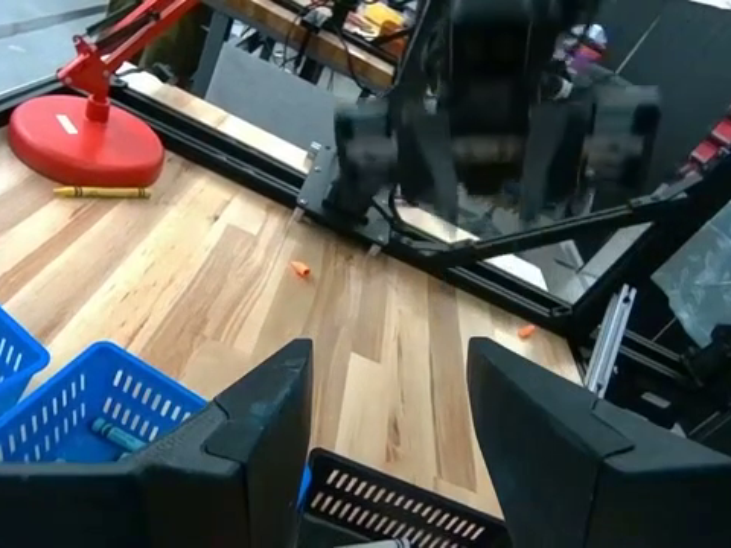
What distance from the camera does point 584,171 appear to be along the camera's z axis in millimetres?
288

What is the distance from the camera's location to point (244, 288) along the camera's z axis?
0.48 meters

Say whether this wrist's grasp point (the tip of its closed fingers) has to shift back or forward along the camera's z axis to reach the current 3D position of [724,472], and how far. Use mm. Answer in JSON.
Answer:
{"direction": "back", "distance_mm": 65}

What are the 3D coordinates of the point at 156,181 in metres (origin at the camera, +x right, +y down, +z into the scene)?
(-0.232, -0.102, 0.536)

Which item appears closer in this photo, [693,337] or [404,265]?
[404,265]

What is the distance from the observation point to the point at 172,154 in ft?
1.94

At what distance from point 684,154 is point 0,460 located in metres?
3.26

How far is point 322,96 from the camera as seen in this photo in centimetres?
150.2

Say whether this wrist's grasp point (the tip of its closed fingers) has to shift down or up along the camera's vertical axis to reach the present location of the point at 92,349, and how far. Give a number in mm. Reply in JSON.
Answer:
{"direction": "down", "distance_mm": 25}

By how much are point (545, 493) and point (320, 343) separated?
0.40 meters

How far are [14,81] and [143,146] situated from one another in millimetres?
2196

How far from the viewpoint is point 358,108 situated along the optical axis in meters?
0.31

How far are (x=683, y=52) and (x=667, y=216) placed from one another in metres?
3.26

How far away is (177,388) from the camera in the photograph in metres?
0.30

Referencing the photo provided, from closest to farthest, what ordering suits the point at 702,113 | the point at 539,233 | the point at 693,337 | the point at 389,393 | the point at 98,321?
the point at 98,321
the point at 389,393
the point at 539,233
the point at 693,337
the point at 702,113

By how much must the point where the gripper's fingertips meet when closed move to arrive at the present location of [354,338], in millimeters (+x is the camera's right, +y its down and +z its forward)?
(-18, 45, 385)

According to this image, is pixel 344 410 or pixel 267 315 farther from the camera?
pixel 267 315

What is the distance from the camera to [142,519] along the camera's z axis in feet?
0.12

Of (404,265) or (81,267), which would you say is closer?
(81,267)

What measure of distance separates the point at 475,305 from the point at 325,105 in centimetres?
106.2

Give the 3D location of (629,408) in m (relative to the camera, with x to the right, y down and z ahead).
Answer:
(0.393, 0.201, 0.742)

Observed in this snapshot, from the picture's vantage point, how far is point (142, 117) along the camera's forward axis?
59.6 cm

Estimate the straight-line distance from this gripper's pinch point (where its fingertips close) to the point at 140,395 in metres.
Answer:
0.25

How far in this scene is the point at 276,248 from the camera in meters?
0.55

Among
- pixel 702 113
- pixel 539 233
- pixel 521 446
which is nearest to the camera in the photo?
pixel 521 446

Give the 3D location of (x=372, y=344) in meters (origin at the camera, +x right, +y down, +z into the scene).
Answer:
(0.006, 0.072, 0.502)

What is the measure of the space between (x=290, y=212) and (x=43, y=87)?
30.9cm
